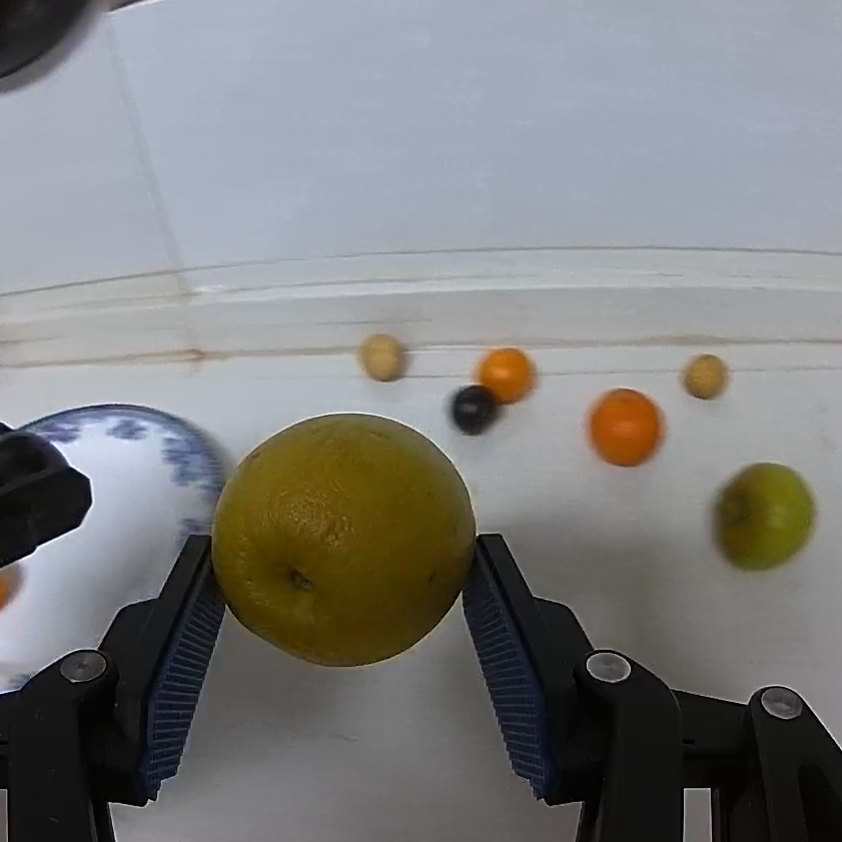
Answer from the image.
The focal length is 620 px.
[request] Of the yellow fruit at 704,377 and the yellow-green fruit at 342,532, is the yellow-green fruit at 342,532 the one that isn't nearer the camera?
[reply] no
[request] In a mirrored, selfie-style preview of this shot, which way from the yellow-green fruit at 342,532 is the yellow fruit at 704,377: left or right?
[reply] left
[request] If the camera faces along -z, as in OpenGL, which would have the larger z coordinate, the yellow fruit at 704,377 or the yellow-green fruit at 342,532?
[reply] the yellow-green fruit
[request] Would turning the camera right swing it away from or toward the yellow fruit at 704,377?
[reply] toward
[request] If the screen darkens row by row starting at the bottom, which of the yellow-green fruit at 342,532 or the yellow fruit at 704,377 goes dark first?
[reply] the yellow-green fruit
